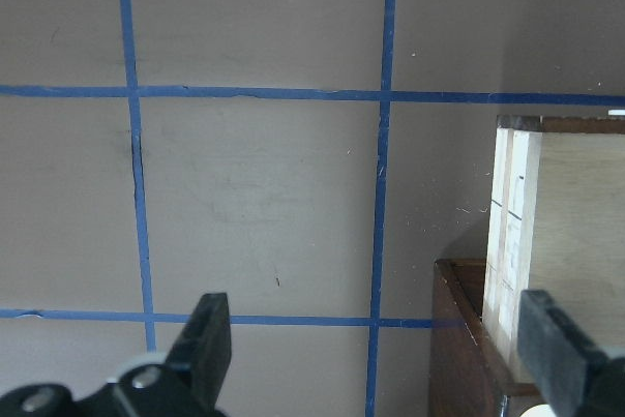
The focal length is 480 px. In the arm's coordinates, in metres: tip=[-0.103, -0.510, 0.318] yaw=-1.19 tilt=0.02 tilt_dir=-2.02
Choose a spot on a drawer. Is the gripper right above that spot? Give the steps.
Drawer: at (575, 222)
Where the gripper would land: (354, 147)
Error right in the picture ≈ 0.157 m
Error up in the picture ≈ -0.038 m
Picture right, in the arm's axes = (cos(yaw), sin(yaw)) = (cos(-1.19), sin(-1.19)) = (0.372, -0.928)
Picture up, in the arm's axes = (-sin(yaw), cos(yaw)) = (0.928, 0.372)
Move = error right × picture right + error up × picture up = 0.157 × (0.372, -0.928) + (-0.038) × (0.928, 0.372) = (0.023, -0.160) m
Target = tip + move = (-0.103, -0.510) + (0.023, -0.160) = (-0.080, -0.670) m
Length of the move = √(0.023² + (-0.160)²) = 0.162 m
Lined up (within 0.02 m)? 0.162 ≥ 0.02, so no
